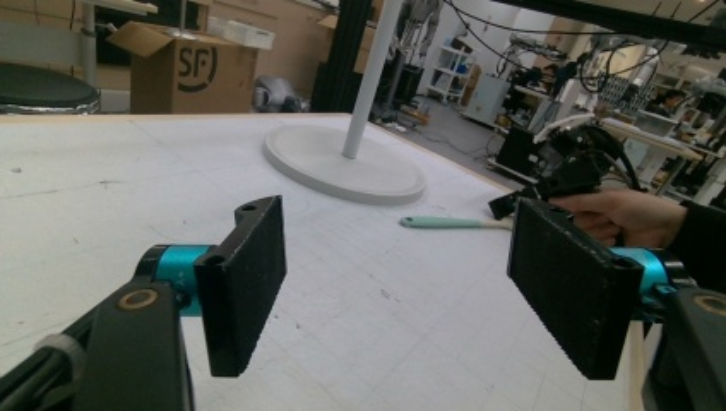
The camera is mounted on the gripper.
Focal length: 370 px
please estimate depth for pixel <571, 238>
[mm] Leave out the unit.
79
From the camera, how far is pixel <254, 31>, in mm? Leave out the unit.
1850
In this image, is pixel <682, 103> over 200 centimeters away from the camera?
yes
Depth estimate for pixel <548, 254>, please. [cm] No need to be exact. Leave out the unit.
9
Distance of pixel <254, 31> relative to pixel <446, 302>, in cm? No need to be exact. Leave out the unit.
193
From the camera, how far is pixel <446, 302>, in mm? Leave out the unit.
280
